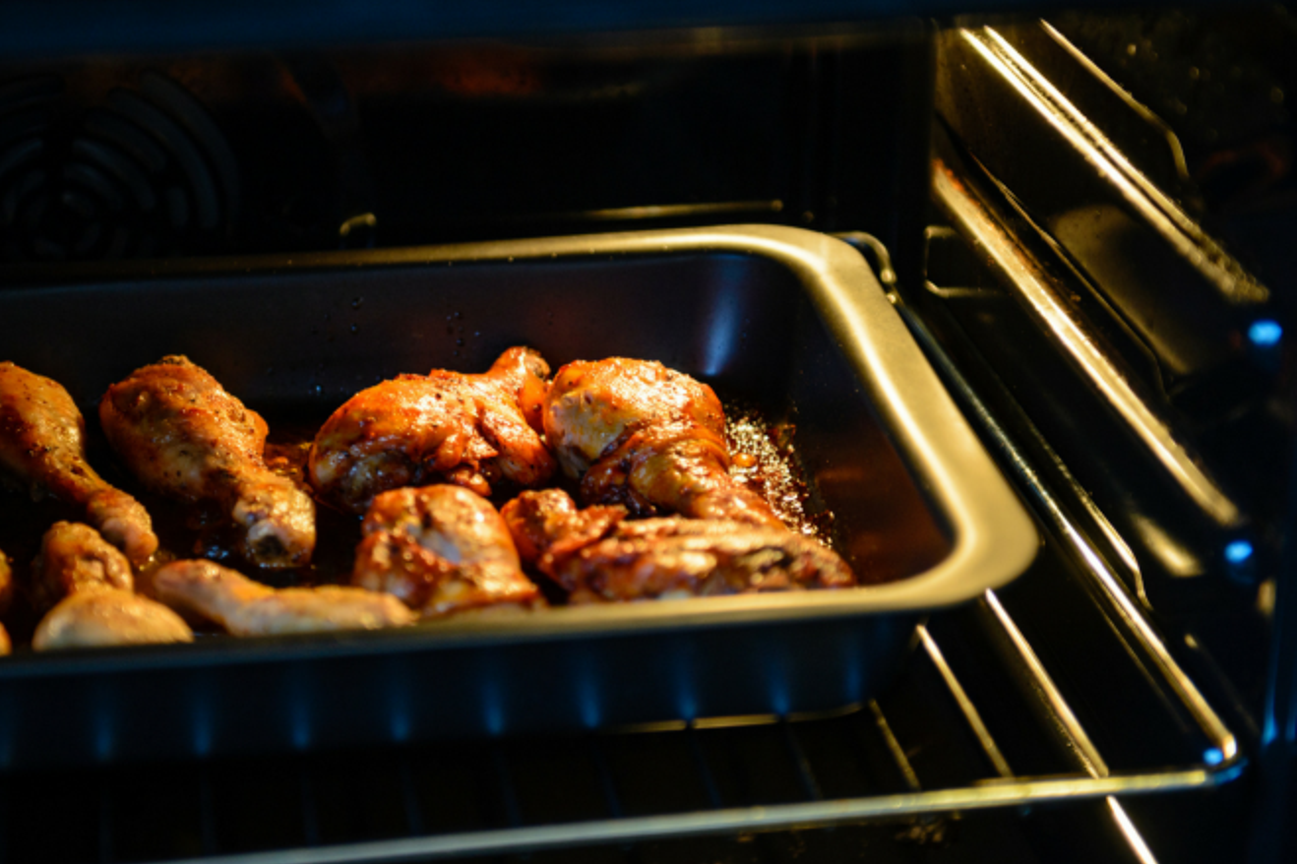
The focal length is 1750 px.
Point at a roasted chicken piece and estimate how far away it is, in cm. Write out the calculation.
Location: (664, 554)
Opposite edges: (514, 538), (853, 577)
Size in the image = √((853 − 514)² + (577 − 538)²) = 341 px
True size ≈ 12.0 cm
Depth = focal length × true size ÷ size in the image = 1750 × 12.0 ÷ 341 = 61.6 cm
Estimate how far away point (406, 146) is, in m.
0.799
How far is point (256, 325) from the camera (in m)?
0.774
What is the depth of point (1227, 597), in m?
0.559
